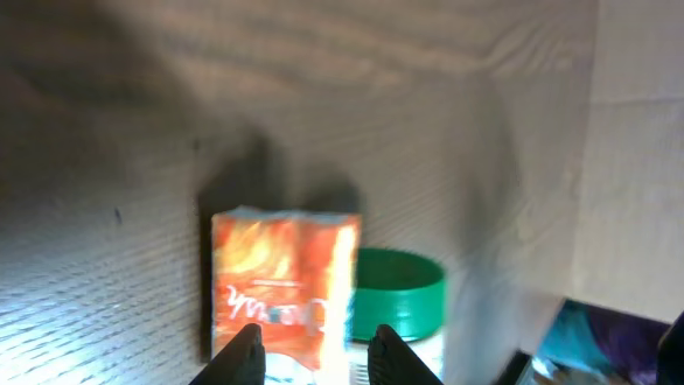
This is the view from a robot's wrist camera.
my fingertips and the green round lid, less than 0.03 m apart?
Answer:
No
Looking at the image, how far left or right of the fingertips is the orange pack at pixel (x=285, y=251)? Use meters.
Answer:
Left 0.009 m
Distance from the jaw tips to the orange pack along the approach axis? Use meters.
Answer:
Approx. 0.042 m
